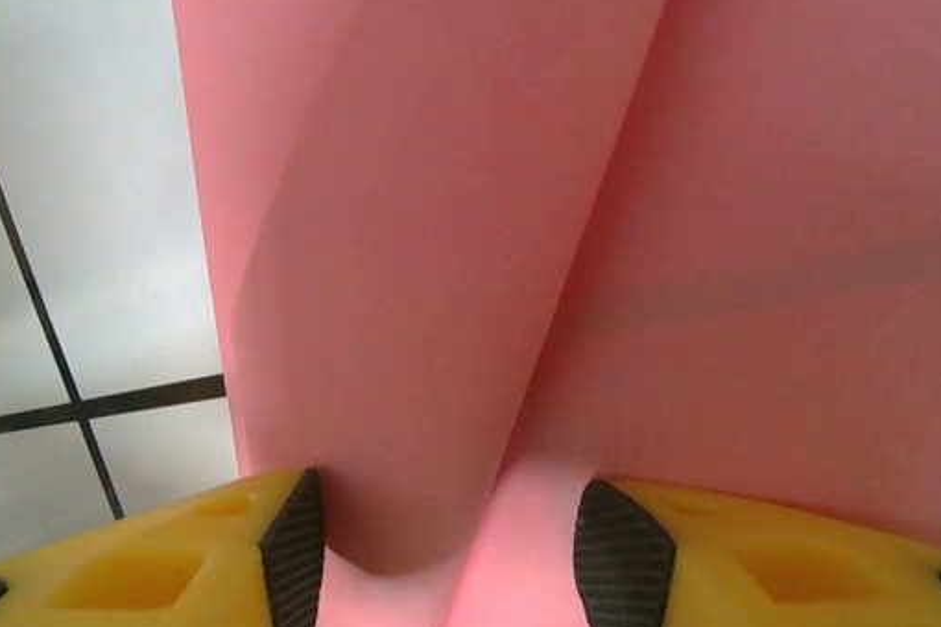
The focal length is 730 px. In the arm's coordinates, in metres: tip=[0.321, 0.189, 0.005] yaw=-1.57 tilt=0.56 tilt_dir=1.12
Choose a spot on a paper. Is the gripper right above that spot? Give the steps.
Paper: pixel (412, 58)
Where the gripper would land: (467, 501)
Gap right in the image ≈ -0.002 m
Gap up in the image ≈ 0.055 m
Image right, in the arm's axes = (cos(yaw), sin(yaw)) = (cos(-1.57), sin(-1.57)) = (0.001, -1.000)
Image up, in the arm's axes = (-sin(yaw), cos(yaw)) = (1.000, 0.001)
Move = gap right × image right + gap up × image up = -0.002 × (0.001, -1.000) + 0.055 × (1.000, 0.001) = (0.055, 0.002) m
Target = tip + move = (0.321, 0.189) + (0.055, 0.002) = (0.376, 0.191) m
Distance to move = √(0.055² + 0.002²) = 0.055 m
Lined up (within 0.02 m)? 0.055 ≥ 0.02, so no
